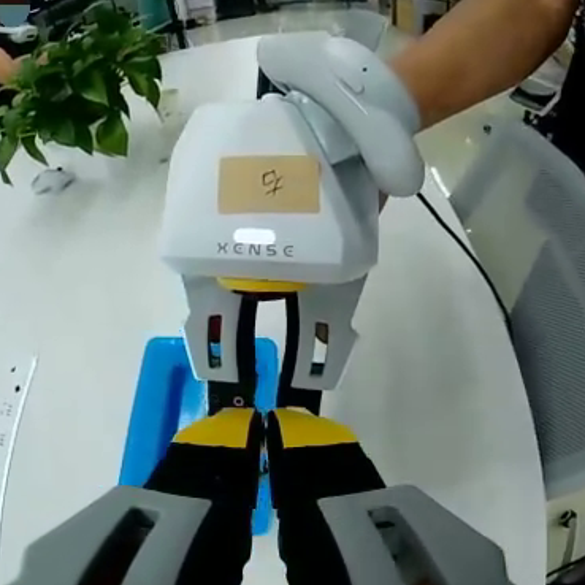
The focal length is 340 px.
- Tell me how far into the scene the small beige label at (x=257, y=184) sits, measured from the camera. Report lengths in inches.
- roughly 3 inches
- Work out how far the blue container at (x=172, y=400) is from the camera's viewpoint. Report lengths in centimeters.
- roughly 30 centimeters
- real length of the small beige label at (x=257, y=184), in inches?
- roughly 1 inch
